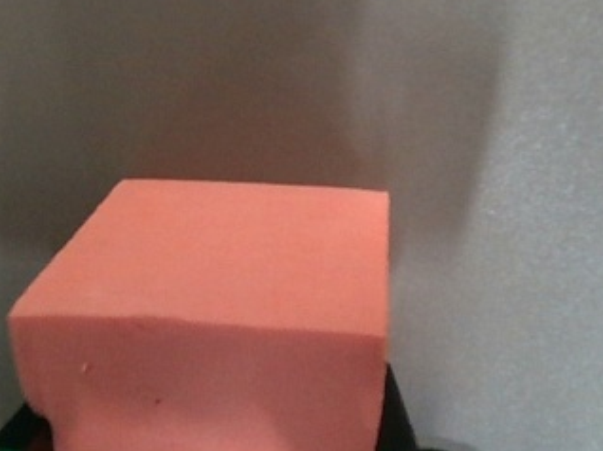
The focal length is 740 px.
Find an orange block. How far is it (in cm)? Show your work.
Position in the image: (198, 342)
Edges: (21, 384), (382, 384)
Apparent size = 382 - 21 = 361 px
True size ≈ 5.7 cm
Depth = focal length × true size / apparent size = 740 × 5.7 / 361 = 11.7 cm
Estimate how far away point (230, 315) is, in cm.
10.8
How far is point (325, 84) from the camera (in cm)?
15.6
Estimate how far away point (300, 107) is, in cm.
15.9
